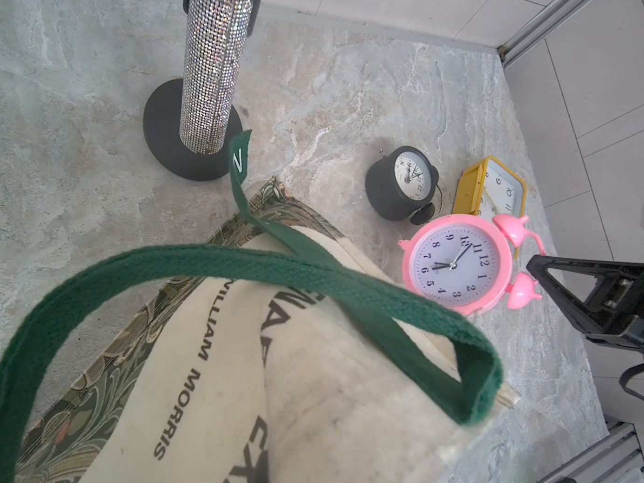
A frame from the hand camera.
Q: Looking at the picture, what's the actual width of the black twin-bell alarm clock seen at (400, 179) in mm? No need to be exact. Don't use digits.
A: one hundred one millimetres
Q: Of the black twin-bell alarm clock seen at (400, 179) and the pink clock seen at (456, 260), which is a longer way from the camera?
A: the black twin-bell alarm clock
